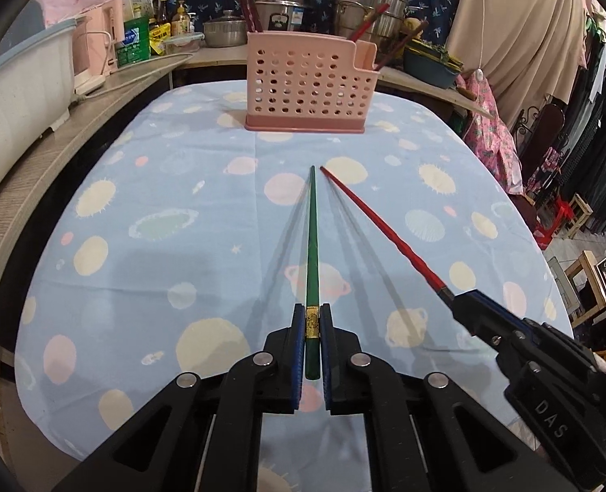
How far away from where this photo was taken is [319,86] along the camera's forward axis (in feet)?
0.943

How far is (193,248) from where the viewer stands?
20.3cm

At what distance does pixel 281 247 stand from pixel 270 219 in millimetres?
34

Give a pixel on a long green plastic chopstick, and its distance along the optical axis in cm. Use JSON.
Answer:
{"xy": [312, 241], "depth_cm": 18.0}

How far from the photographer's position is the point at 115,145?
292 millimetres

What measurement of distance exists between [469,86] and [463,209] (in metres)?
1.063

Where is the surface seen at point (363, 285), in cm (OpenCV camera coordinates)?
(5.0, 3.3, 19.8)

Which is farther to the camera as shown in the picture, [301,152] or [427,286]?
[301,152]

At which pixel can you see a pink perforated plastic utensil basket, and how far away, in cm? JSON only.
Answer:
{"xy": [309, 89], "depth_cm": 29.0}

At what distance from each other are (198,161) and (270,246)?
15.7 cm

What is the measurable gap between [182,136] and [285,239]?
9.52 inches

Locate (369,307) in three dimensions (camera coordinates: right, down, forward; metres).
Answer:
(0.052, 0.048, 0.187)

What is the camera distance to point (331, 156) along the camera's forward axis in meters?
0.304

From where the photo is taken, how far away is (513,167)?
79.6cm

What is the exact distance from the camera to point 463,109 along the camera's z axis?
0.749 metres

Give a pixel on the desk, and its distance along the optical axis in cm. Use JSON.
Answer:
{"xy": [148, 225], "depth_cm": 21.2}

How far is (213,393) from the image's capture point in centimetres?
6.8

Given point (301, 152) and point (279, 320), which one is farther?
point (301, 152)

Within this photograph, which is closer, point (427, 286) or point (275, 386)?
point (275, 386)

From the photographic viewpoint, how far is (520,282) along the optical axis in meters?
0.215
